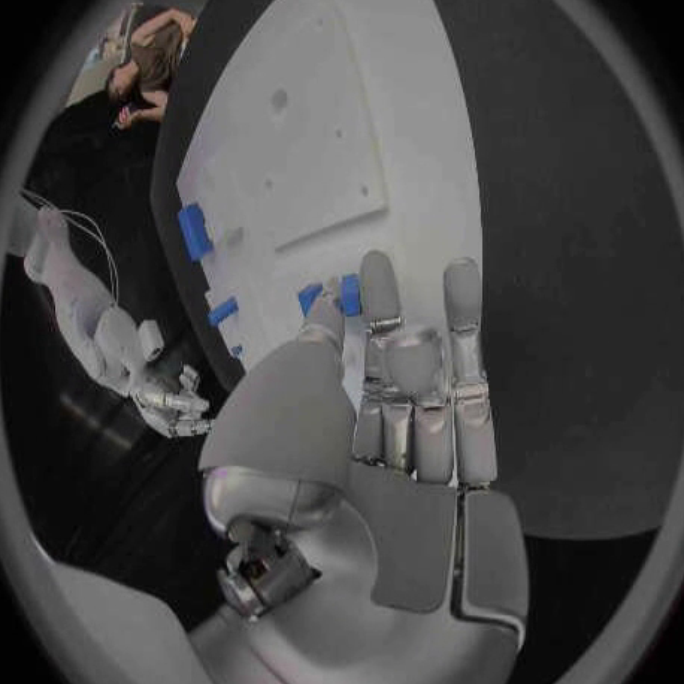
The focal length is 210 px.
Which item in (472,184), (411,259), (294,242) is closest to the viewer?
(472,184)

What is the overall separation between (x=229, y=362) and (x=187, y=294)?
0.655 feet

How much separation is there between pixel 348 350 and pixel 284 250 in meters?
0.095

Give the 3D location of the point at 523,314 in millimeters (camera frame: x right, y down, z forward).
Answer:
(117, -15, 99)

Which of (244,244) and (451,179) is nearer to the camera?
(451,179)

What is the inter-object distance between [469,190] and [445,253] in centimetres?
3.4

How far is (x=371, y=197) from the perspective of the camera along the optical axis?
0.113 metres

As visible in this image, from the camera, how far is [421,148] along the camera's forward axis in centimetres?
9.2

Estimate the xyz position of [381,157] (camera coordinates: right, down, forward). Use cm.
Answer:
(2.4, -9.2, 10.6)

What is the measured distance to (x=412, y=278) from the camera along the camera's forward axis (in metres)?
0.130

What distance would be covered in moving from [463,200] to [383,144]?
0.056 metres

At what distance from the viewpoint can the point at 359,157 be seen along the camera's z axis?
0.343ft

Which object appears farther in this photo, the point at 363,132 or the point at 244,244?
the point at 244,244

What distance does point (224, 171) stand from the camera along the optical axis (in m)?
0.162

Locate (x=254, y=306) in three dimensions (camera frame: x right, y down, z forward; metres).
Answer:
(-0.110, -0.036, 0.242)

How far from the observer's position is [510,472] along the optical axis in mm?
147

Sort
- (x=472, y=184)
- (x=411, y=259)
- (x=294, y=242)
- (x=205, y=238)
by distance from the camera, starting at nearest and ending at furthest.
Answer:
(x=472, y=184), (x=411, y=259), (x=294, y=242), (x=205, y=238)

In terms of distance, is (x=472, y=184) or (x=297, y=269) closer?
(x=472, y=184)

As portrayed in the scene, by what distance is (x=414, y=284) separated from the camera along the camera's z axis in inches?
5.18

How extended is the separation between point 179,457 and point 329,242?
1.379m

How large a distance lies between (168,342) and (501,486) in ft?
3.727

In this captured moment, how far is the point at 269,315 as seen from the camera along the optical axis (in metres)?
0.232

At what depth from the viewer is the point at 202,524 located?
0.594 meters
